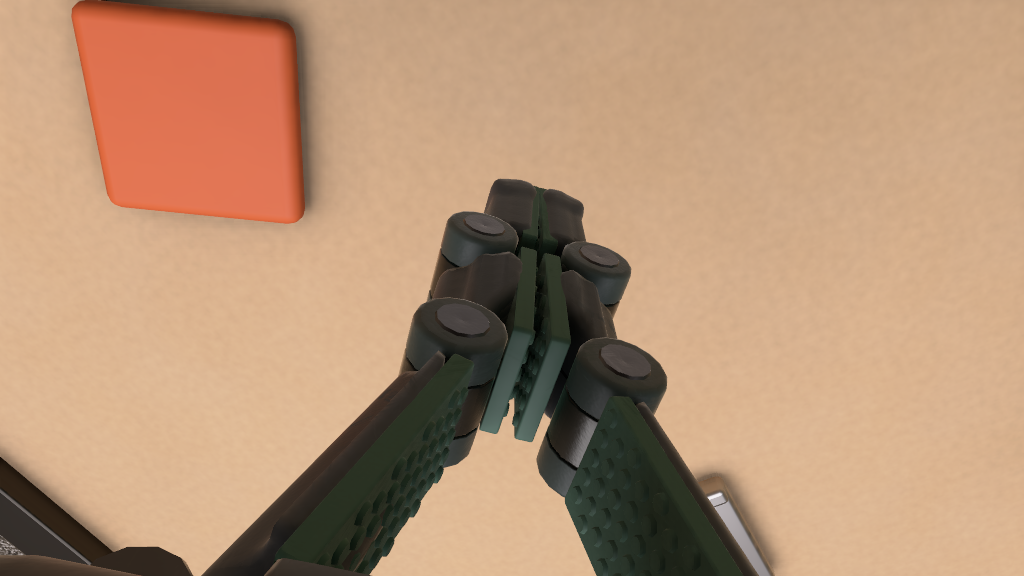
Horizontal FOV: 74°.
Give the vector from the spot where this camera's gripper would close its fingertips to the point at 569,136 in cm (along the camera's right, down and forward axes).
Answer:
(2.0, -5.4, 10.7)

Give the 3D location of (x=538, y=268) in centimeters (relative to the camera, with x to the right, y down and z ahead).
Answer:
(0.6, -0.4, 15.4)

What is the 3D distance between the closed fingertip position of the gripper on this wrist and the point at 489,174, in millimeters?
124

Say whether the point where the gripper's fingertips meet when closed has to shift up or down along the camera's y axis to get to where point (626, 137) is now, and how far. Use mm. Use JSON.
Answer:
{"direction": "up", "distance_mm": 53}

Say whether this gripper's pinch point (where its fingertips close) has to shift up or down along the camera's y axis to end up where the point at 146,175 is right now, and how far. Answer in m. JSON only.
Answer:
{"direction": "up", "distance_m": 0.038}

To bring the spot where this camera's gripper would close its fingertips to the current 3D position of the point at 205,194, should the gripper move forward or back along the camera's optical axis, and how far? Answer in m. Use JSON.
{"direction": "forward", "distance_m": 0.109}

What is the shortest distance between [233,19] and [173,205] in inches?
3.23

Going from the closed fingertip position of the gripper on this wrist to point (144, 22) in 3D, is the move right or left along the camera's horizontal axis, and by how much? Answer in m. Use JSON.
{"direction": "left", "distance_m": 0.138}

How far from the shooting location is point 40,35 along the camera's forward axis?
26.4 cm

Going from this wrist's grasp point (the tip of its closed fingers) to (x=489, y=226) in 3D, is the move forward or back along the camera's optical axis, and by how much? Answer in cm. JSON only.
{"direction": "back", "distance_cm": 2.5}

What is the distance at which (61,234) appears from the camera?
0.306 meters

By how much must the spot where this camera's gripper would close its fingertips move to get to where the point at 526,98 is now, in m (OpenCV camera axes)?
(0.002, -0.067, 0.101)

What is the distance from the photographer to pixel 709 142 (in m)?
0.277

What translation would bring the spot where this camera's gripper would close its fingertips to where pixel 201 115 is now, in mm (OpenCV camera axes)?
(-124, -59, 93)

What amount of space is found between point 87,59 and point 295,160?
3.23 inches

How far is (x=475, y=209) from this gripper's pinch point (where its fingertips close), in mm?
128

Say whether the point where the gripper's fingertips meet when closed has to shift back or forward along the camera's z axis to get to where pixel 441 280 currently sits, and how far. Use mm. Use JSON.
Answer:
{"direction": "back", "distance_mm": 30}

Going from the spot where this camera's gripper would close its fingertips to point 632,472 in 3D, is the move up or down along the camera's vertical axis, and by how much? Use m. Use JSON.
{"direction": "down", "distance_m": 0.035}

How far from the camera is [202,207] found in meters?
0.282

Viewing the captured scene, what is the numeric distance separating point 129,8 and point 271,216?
9.0 cm
